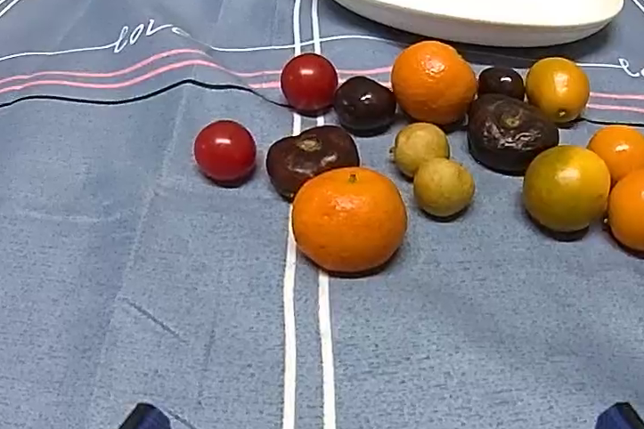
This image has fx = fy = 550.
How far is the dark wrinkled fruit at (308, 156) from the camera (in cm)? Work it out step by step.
True span ~ 4.1 cm
Edge pixels: (269, 177), (350, 136)
Span in pixels = sqrt((350 - 269)**2 + (177 - 136)**2) = 91 px
Depth = focal length * true span / span in pixels = 550 * 4.1 / 91 = 24.8 cm
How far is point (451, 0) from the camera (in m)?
0.400
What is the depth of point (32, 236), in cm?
21.9
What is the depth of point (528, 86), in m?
0.292
